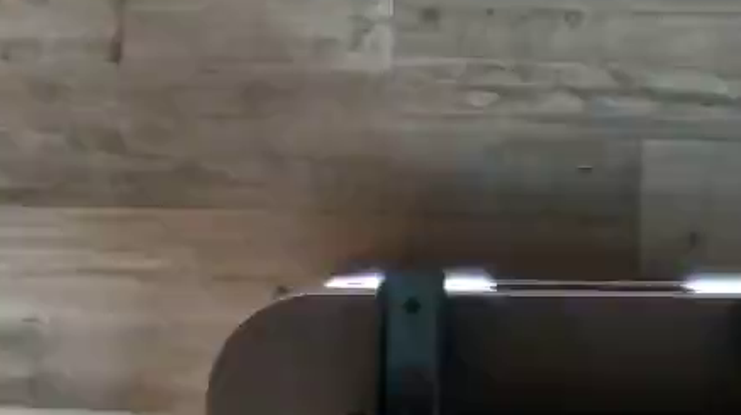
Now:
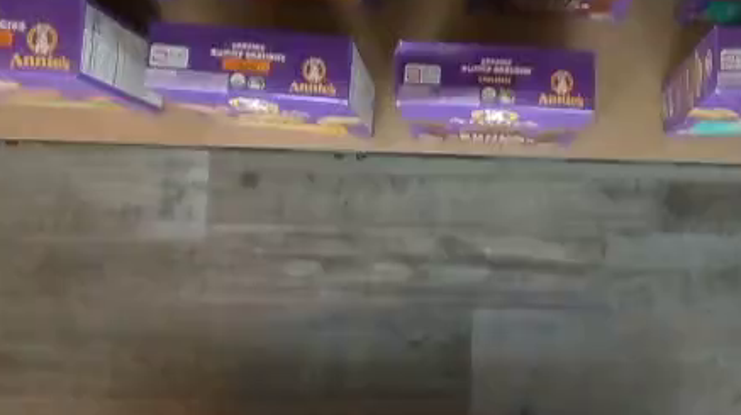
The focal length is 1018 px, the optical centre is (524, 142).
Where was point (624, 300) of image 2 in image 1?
out of view
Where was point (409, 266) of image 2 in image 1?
[581, 99]
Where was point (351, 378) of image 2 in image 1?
[529, 201]
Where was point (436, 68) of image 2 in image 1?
out of view
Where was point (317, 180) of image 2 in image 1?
[495, 14]
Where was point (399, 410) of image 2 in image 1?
[573, 232]
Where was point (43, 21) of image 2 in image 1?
out of view
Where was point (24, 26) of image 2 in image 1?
out of view
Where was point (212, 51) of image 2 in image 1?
out of view
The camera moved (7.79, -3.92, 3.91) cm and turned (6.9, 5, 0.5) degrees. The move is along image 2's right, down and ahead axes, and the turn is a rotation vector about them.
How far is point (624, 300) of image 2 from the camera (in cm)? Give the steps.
Match in image 1: out of view, so can't triangulate
Depth by eye ≈ 96.7 cm
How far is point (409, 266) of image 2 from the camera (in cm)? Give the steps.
Match in image 1: (581, 99)
Lens distortion: small
Corrected for the turn = (581, 99) rotated by (-6.9, -5, -0.5) degrees = (492, 222)
Disparity in x = 492 - 409 = 83 px
Pixels from centre = 492 - 524 = -32 px
Depth = (focal length · move right - pixels from centre · move ahead) / disparity = (1018 · 7.79 - (-32) · 3.91) / 83 = (7930.22 - (-125.12)) / 83 = 8055.34 / 83 = 97.1 cm
